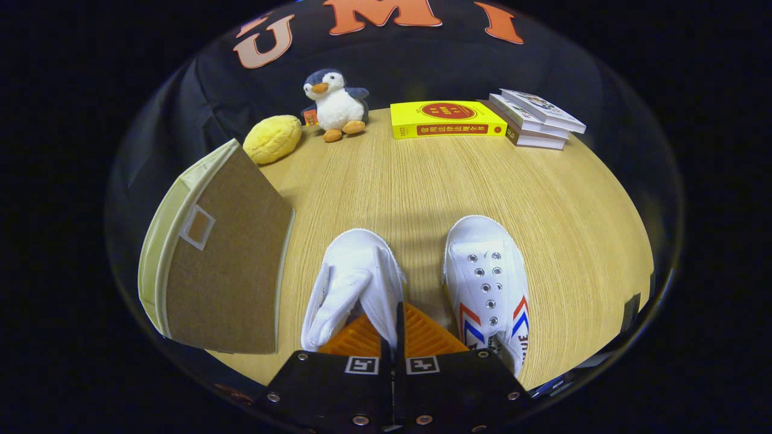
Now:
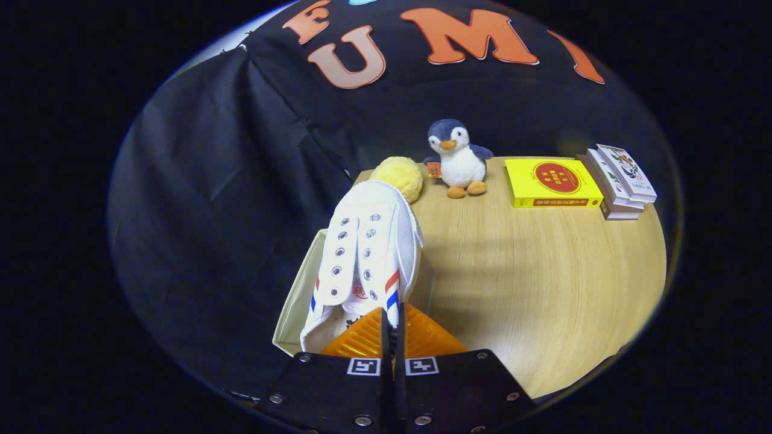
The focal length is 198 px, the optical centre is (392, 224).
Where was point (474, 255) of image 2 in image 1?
[343, 186]
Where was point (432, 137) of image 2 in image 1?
[305, 85]
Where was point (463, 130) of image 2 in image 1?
[337, 74]
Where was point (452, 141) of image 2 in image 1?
[323, 84]
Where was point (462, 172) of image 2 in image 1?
[335, 112]
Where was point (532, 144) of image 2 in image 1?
[427, 95]
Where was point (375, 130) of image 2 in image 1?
[271, 102]
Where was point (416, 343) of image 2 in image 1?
on the gripper
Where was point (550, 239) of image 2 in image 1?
[442, 161]
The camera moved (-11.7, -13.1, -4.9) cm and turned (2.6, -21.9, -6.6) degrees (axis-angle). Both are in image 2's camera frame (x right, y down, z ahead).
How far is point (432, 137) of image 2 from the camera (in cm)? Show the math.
Same point in image 1: (305, 85)
Lens distortion: too large to triangulate
Estimated depth ~ 41.7 cm
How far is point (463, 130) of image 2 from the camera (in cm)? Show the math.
Same point in image 1: (337, 74)
Lens distortion: too large to triangulate
Estimated depth ~ 38.9 cm
